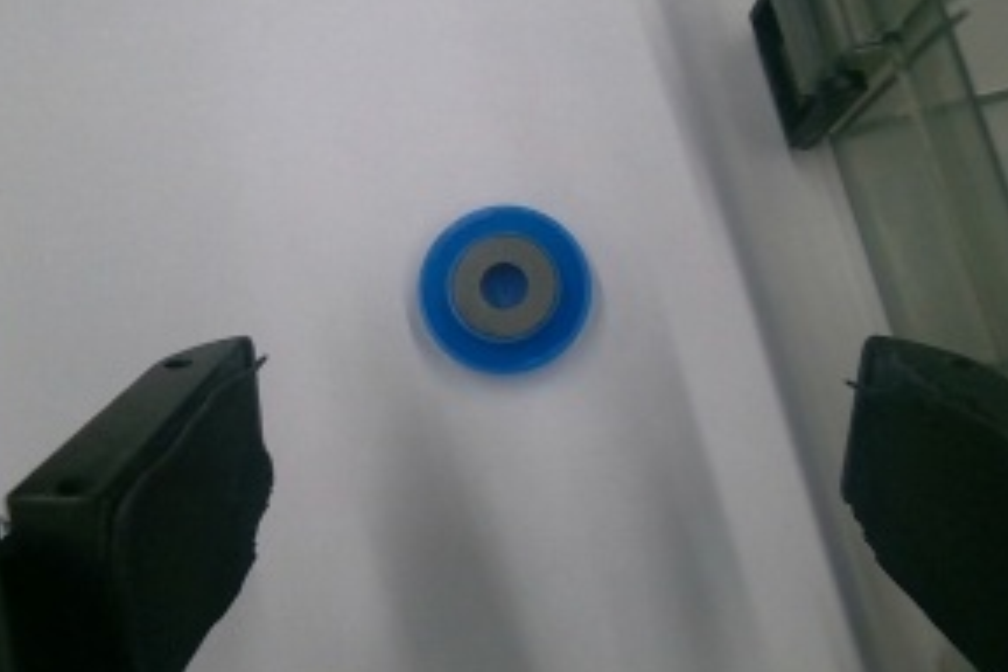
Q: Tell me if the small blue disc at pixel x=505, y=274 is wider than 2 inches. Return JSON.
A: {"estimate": false}
